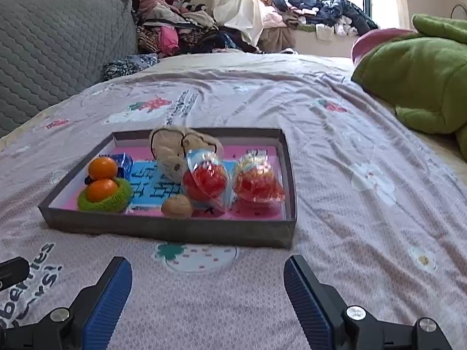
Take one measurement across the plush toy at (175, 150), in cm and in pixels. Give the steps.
Actual size ≈ 7.5 cm
Edge pixels: (157, 162), (204, 133)
Apparent size = √((204 - 157)² + (162 - 133)²) = 55 px
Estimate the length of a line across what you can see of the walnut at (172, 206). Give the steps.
Actual size ≈ 3.2 cm
Edge pixels: (161, 206), (192, 206)
Apparent size = 192 - 161 = 31 px
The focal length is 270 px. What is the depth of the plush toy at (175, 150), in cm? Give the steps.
Depth = focal length · actual size / apparent size = 270 · 7.5 / 55 = 36.8 cm
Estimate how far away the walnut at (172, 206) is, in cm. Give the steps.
Depth = focal length · actual size / apparent size = 270 · 3.2 / 31 = 27.9 cm
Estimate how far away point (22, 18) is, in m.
0.705
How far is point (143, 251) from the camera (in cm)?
25.2
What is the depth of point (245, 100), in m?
0.619
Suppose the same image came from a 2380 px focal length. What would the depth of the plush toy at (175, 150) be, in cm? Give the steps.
Depth = focal length · actual size / apparent size = 2380 · 7.5 / 55 = 324.5 cm
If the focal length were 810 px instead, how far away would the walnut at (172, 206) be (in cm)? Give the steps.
Depth = focal length · actual size / apparent size = 810 · 3.2 / 31 = 83.6 cm
